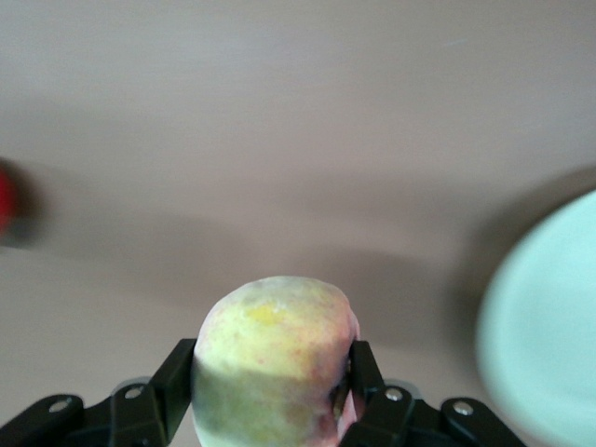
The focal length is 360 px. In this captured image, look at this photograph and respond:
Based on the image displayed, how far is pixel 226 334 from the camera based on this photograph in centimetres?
12.8

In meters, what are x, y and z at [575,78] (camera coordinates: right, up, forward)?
(0.177, 0.094, 0.230)

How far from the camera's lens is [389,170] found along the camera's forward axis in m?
0.259

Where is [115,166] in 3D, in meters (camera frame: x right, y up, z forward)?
(-0.145, 0.046, 0.282)

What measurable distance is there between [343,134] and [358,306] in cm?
13.5

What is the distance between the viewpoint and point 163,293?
0.307 metres

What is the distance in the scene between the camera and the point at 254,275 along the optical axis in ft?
0.961

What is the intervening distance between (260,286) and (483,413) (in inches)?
3.38

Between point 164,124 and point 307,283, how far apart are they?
0.188 meters

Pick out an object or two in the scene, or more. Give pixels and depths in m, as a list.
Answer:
- yellowish-green fruit [275,359]: 0.120 m

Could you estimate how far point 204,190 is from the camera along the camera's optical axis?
279 mm

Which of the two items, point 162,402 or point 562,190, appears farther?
point 562,190

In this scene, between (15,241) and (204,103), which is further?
(15,241)

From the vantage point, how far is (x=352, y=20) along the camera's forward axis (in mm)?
237

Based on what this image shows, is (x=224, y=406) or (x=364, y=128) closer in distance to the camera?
(x=224, y=406)

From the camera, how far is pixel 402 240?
271 millimetres

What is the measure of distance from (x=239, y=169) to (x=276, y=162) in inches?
1.11

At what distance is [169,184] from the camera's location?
0.281 metres
